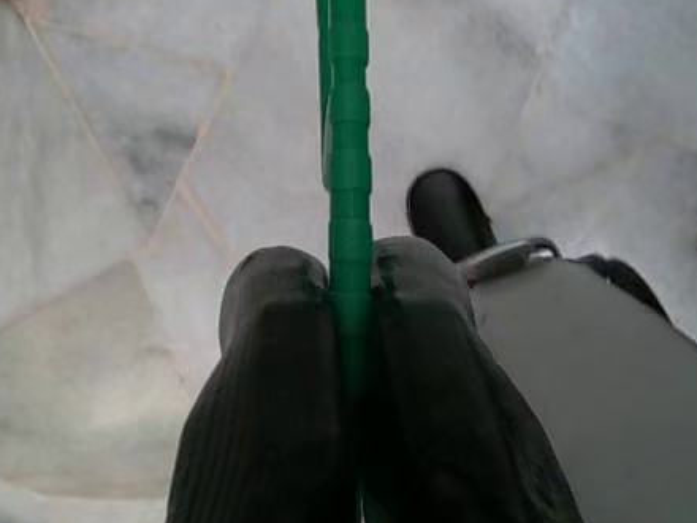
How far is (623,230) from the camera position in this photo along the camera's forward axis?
24.64 inches

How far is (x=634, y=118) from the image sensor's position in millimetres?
609

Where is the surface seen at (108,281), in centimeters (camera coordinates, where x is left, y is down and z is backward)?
(25.5, 2.1, -66.2)

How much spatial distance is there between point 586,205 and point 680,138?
101mm

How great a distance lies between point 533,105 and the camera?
611 millimetres

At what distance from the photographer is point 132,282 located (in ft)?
2.170

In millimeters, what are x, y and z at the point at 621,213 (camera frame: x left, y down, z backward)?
(-257, -46, -623)

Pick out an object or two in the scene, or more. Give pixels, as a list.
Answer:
- green hanger (341,48)

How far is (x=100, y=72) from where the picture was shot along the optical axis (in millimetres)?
625

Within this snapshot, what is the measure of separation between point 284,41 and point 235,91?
68mm

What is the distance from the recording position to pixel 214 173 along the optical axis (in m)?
0.641

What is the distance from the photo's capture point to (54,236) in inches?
25.93

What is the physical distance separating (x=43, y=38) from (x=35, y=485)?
0.497 m

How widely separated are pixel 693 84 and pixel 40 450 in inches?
30.42

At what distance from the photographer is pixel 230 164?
638 mm
